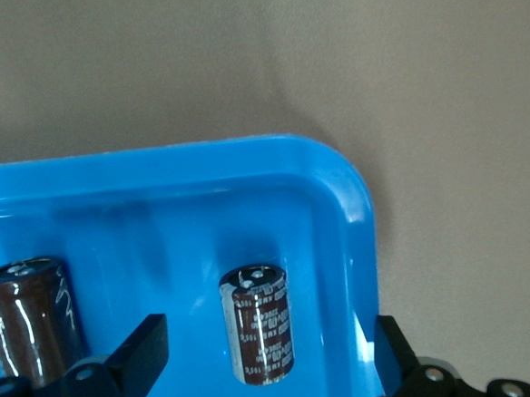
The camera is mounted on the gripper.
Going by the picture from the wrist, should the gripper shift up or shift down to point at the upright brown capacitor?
up
